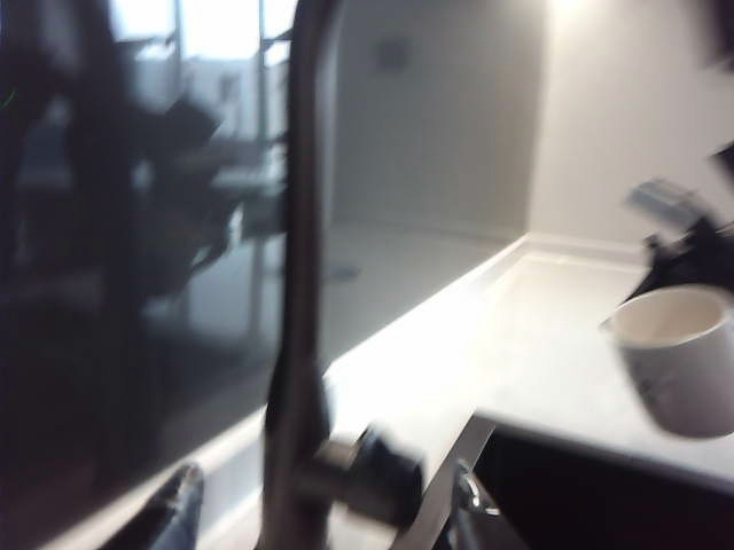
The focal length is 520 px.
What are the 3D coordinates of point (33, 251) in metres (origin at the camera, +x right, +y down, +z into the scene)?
(-0.145, -0.011, 0.222)

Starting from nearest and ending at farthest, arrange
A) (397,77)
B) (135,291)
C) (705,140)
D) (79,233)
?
(79,233), (135,291), (397,77), (705,140)

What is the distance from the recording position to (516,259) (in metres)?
1.327

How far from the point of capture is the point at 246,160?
1.113 ft

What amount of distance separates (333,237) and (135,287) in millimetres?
228

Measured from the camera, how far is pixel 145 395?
11.46 inches

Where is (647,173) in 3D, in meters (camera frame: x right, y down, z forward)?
(0.677, -0.257, 1.309)

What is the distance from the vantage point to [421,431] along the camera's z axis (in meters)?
0.491

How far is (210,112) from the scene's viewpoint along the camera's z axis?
30.4 centimetres

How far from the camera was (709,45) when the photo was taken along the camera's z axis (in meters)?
1.196

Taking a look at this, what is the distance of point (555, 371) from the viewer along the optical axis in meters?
0.656

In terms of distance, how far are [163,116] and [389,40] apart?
13.22 inches

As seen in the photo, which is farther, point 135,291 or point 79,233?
point 135,291

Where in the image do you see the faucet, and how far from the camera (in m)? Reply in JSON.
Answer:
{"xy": [294, 297], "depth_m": 0.279}

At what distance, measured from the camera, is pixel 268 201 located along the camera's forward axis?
369 mm

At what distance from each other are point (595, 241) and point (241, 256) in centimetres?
124.6

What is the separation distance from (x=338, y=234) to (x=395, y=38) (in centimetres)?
22.7

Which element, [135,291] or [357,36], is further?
[357,36]
